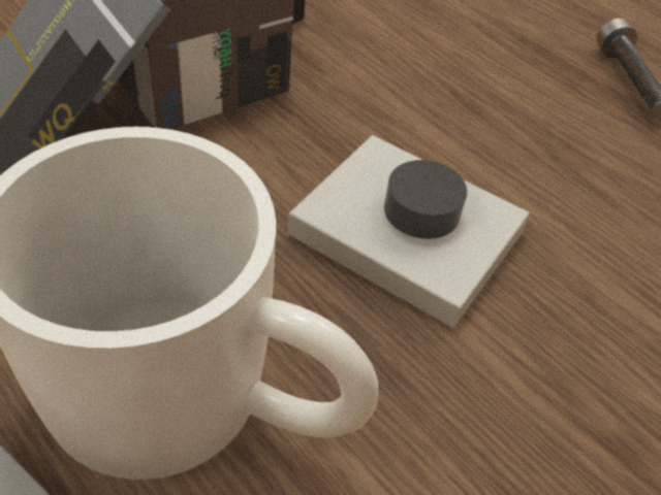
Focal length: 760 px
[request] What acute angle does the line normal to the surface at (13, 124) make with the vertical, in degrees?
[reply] around 44°
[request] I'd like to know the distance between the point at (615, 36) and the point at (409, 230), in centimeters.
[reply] around 19.2 centimetres
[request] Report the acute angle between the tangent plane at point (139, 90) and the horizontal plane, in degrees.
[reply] around 90°
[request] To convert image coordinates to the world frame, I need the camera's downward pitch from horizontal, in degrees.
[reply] around 48°
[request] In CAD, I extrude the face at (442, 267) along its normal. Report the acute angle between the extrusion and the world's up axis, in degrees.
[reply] around 0°
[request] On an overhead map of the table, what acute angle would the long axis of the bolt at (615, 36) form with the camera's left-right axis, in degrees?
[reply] around 83°
